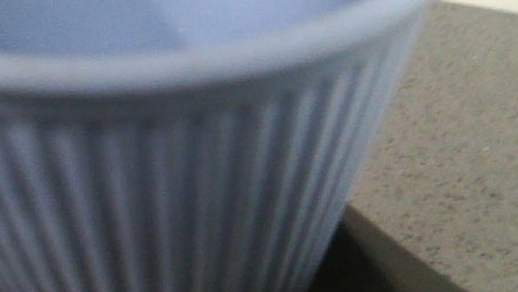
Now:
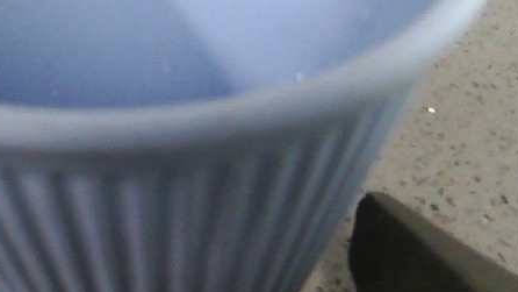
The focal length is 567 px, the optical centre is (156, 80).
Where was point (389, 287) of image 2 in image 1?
on the gripper
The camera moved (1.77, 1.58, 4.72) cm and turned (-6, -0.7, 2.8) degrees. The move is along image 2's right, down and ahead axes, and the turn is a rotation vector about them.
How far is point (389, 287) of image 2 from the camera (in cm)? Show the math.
Same point in image 1: it moves with the camera, so can't triangulate
Depth ≈ 10.4 cm
